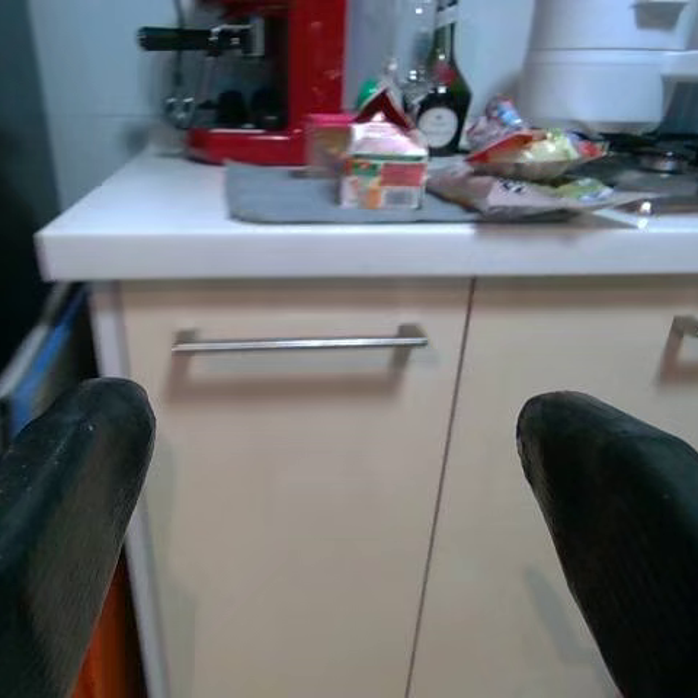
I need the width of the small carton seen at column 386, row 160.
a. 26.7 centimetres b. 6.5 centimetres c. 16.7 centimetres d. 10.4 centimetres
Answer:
b
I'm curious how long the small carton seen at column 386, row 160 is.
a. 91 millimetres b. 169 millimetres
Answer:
a
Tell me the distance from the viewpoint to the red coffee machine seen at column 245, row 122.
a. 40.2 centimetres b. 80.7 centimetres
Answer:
b
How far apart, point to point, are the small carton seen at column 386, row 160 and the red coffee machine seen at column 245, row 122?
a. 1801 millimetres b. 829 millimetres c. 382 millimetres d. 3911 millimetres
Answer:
c
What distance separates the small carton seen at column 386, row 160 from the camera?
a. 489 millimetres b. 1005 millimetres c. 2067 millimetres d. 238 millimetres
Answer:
a
